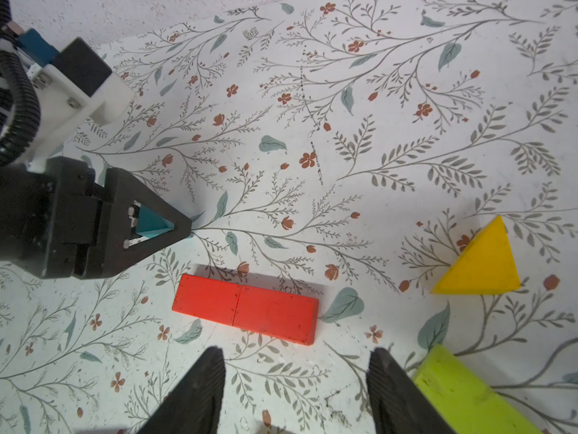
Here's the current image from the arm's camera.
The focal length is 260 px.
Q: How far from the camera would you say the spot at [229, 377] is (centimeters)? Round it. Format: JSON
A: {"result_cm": 20}
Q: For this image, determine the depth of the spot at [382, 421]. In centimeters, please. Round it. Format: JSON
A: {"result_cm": 8}
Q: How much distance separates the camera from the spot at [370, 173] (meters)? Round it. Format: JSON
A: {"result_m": 0.22}
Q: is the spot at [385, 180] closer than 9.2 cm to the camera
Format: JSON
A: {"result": false}
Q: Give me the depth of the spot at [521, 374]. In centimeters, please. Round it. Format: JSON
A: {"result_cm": 15}
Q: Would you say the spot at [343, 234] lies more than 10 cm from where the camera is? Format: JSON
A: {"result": true}
